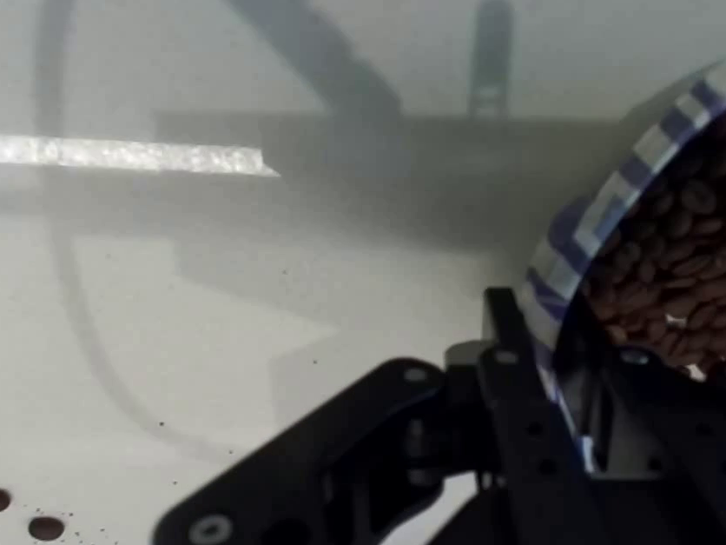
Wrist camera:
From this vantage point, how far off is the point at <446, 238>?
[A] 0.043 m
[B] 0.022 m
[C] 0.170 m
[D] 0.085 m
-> [C] 0.170 m
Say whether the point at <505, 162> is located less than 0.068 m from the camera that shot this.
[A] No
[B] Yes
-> [A] No
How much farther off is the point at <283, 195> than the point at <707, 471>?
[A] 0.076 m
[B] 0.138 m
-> [A] 0.076 m
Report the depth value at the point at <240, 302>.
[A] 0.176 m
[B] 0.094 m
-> [A] 0.176 m
